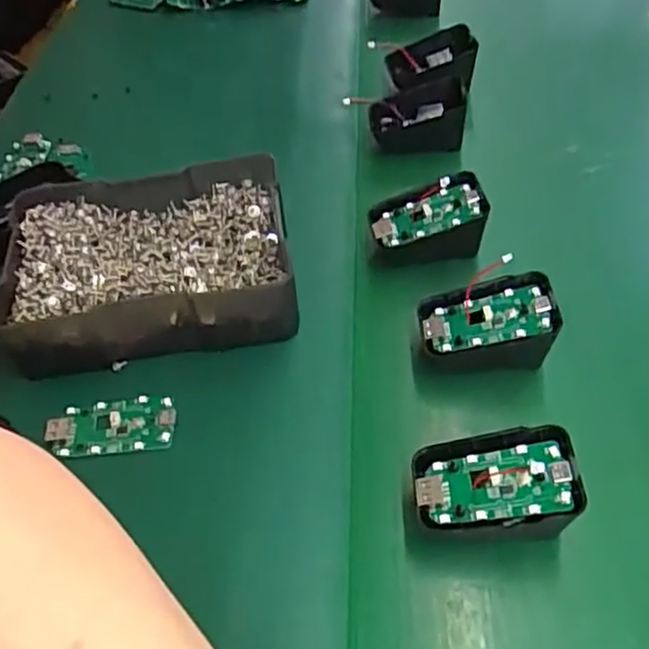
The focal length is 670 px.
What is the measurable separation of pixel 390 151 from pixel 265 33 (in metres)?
0.23

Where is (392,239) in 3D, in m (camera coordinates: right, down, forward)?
(0.041, -0.051, 0.406)

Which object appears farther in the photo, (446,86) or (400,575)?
(446,86)

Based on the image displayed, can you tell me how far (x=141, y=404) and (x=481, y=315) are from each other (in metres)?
0.18

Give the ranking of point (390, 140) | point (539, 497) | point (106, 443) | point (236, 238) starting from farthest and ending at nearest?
point (390, 140) > point (236, 238) > point (106, 443) > point (539, 497)

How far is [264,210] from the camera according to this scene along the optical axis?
1.354 ft

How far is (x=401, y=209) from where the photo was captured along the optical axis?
0.42 meters

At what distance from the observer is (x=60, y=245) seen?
1.283 ft

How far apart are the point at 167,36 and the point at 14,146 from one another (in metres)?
0.25

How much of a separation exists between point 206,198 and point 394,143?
152 mm

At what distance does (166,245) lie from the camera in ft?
1.35

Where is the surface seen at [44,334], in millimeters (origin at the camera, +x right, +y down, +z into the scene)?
(-144, 5, 343)

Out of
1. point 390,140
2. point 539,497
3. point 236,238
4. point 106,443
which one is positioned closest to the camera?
point 539,497

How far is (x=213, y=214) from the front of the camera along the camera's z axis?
1.358ft

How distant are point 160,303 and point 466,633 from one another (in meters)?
0.21

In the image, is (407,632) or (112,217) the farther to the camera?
(112,217)

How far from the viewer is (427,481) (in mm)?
301

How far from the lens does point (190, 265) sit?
1.310 feet

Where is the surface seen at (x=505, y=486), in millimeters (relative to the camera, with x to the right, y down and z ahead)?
(78, 70, 294)

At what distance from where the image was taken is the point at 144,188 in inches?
16.14

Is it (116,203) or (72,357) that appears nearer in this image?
(72,357)

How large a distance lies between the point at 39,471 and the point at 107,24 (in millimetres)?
573

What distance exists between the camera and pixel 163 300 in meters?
0.34
